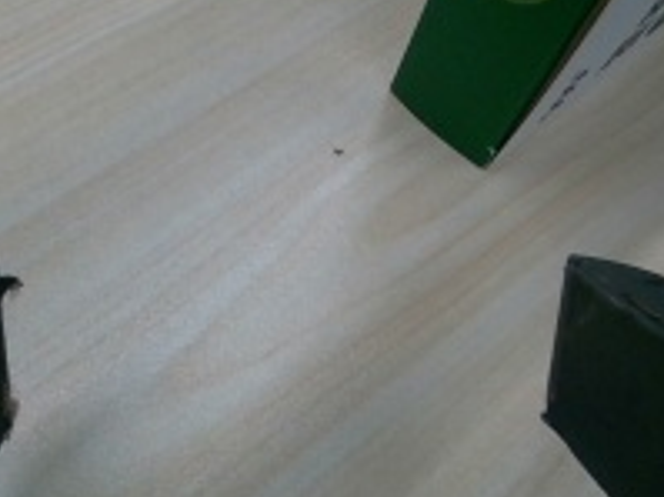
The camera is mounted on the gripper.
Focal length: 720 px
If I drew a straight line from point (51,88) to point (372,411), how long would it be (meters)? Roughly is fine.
roughly 0.09 m

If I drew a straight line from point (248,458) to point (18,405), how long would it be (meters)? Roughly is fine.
roughly 0.04 m

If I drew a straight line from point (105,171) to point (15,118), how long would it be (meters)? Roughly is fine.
roughly 0.02 m

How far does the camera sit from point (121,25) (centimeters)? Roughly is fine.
It's 16 cm away.

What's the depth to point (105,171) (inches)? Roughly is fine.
It's about 5 in away.

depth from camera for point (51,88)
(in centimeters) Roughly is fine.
Looks like 15 cm.

